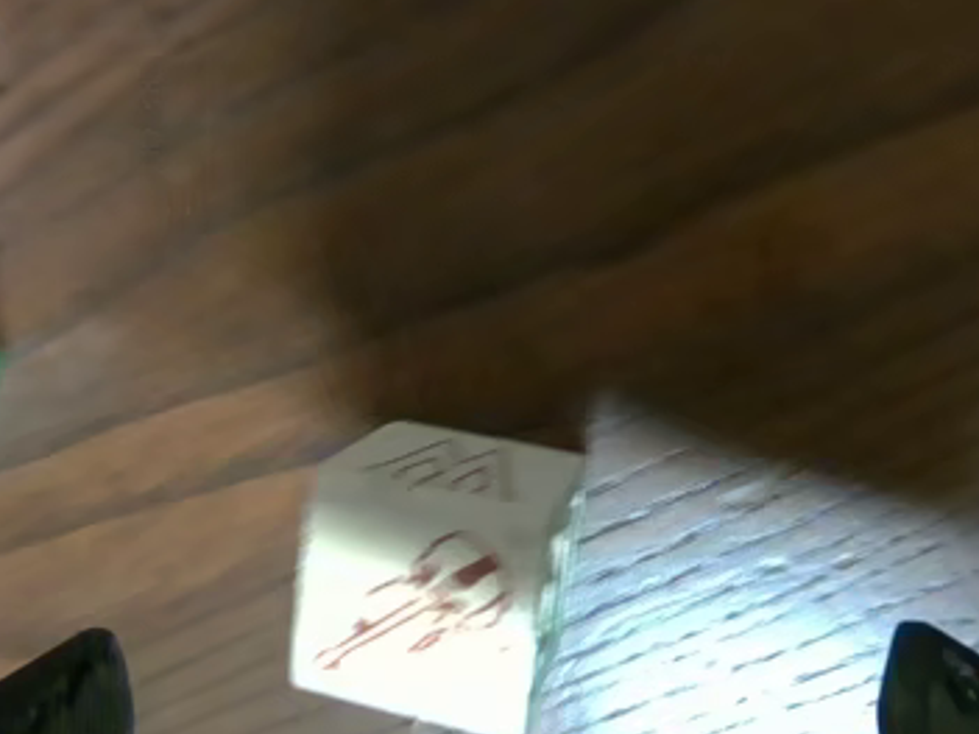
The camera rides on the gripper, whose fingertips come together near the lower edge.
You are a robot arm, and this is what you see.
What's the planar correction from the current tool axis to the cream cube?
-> 6 mm left, 4 mm up
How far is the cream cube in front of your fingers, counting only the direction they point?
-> 18 mm
